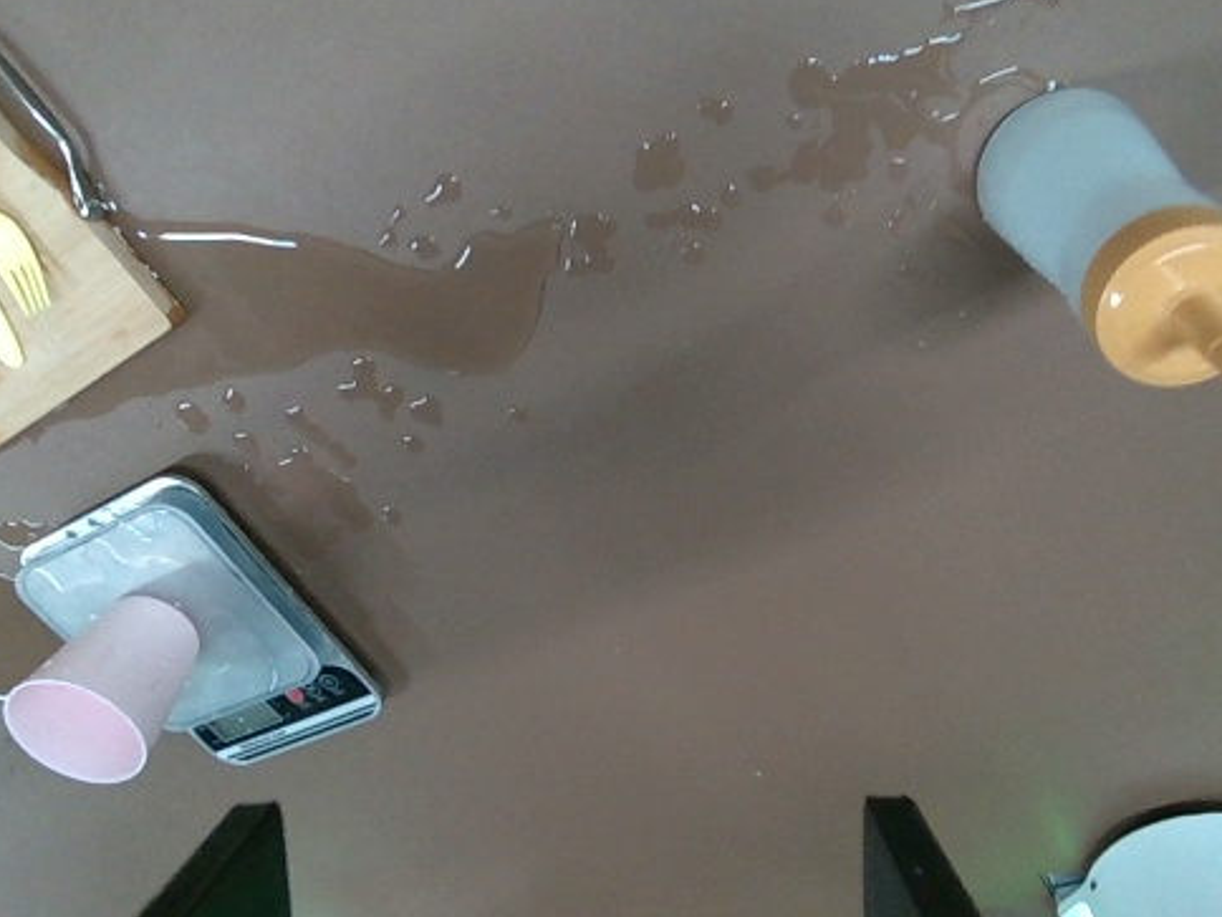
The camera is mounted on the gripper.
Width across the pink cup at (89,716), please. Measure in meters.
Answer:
It's about 0.068 meters across.
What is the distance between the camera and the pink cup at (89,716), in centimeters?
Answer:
Approximately 50.3 centimeters.
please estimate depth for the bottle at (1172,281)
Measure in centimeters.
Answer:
Around 28.4 centimeters.
